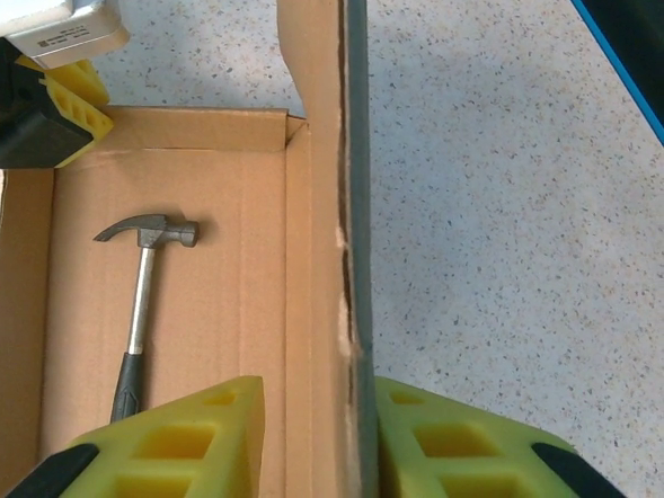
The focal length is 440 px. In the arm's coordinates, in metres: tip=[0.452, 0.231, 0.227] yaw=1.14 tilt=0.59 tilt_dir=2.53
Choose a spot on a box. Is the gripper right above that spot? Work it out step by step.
Box: at (266, 300)
Going straight down, the gripper lands at: (274, 320)
Offset right in the picture ≈ -0.005 m
Offset up in the picture ≈ 0.014 m
Picture right, in the arm's axes = (cos(yaw), sin(yaw)) = (cos(1.14), sin(1.14)) = (0.418, 0.909)
Picture up, in the arm's axes = (-sin(yaw), cos(yaw)) = (-0.909, 0.418)
Move = offset right × picture right + offset up × picture up = -0.005 × (0.418, 0.909) + 0.014 × (-0.909, 0.418) = (-0.015, 0.001) m
Target = tip + move = (0.452, 0.231) + (-0.015, 0.001) = (0.437, 0.232) m
Distance to move = √((-0.015)² + 0.001²) = 0.015 m
Lined up (within 0.02 m)? 0.015 < 0.02, so yes
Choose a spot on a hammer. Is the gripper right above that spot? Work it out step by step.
Hammer: at (153, 228)
Going straight down, the gripper lands at: (274, 320)
Offset right in the picture ≈ -0.079 m
Offset up in the picture ≈ 0.063 m
Picture right, in the arm's axes = (cos(yaw), sin(yaw)) = (cos(1.14), sin(1.14)) = (0.418, 0.909)
Picture up, in the arm's axes = (-sin(yaw), cos(yaw)) = (-0.909, 0.418)
Move = offset right × picture right + offset up × picture up = -0.079 × (0.418, 0.909) + 0.063 × (-0.909, 0.418) = (-0.090, -0.045) m
Target = tip + move = (0.452, 0.231) + (-0.090, -0.045) = (0.362, 0.186) m
Distance to move = √((-0.090)² + (-0.045)²) = 0.101 m
Lined up (within 0.02 m)? 0.101 ≥ 0.02, so no
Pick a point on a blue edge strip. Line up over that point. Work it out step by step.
Blue edge strip: at (637, 95)
Going straight down, the gripper lands at: (274, 320)
Offset right in the picture ≈ 0.287 m
Offset up in the picture ≈ 0.170 m
Picture right, in the arm's axes = (cos(yaw), sin(yaw)) = (cos(1.14), sin(1.14)) = (0.418, 0.909)
Picture up, in the arm's axes = (-sin(yaw), cos(yaw)) = (-0.909, 0.418)
Move = offset right × picture right + offset up × picture up = 0.287 × (0.418, 0.909) + 0.170 × (-0.909, 0.418) = (-0.035, 0.332) m
Target = tip + move = (0.452, 0.231) + (-0.035, 0.332) = (0.417, 0.563) m
Distance to move = √((-0.035)² + 0.332²) = 0.334 m
Lined up before the move (within 0.02 m)? 0.334 ≥ 0.02, so no
